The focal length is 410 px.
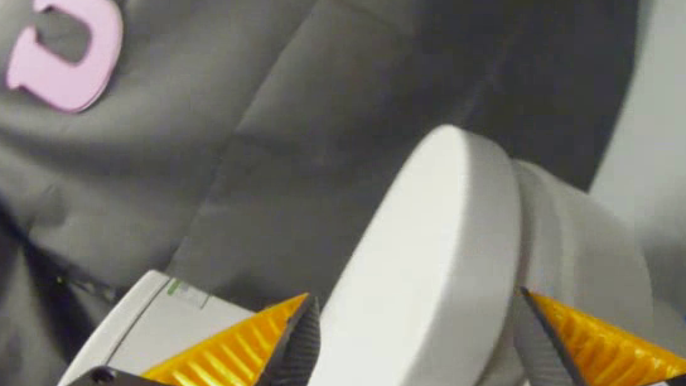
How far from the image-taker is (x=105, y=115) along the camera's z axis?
2.422 ft

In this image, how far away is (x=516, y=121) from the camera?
0.713m

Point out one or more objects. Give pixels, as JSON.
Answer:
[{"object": "white toilet lid", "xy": [412, 302]}]

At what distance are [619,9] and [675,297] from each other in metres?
0.700

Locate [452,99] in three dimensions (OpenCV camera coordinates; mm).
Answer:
(193, -192, 703)

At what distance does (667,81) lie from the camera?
59.1 centimetres

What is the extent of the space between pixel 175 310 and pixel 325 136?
42.1 centimetres

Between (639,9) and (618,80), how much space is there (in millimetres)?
294

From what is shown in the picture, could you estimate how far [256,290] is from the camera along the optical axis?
2.689 feet

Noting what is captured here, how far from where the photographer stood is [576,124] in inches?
28.17

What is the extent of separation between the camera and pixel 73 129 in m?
0.751

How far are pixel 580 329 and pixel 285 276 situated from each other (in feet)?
2.417

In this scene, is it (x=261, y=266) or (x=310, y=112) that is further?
(x=261, y=266)

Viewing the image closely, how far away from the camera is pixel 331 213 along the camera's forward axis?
771 mm

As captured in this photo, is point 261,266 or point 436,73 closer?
point 436,73

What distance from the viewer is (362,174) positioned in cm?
74.7

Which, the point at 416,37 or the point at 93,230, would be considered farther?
the point at 93,230

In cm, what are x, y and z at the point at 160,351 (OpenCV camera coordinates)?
(-24.6, 24.0, 46.7)
